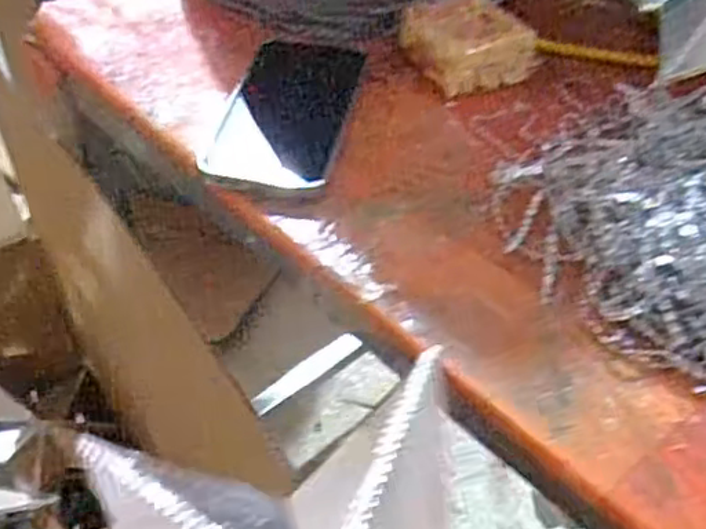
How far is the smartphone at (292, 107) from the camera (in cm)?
52.0
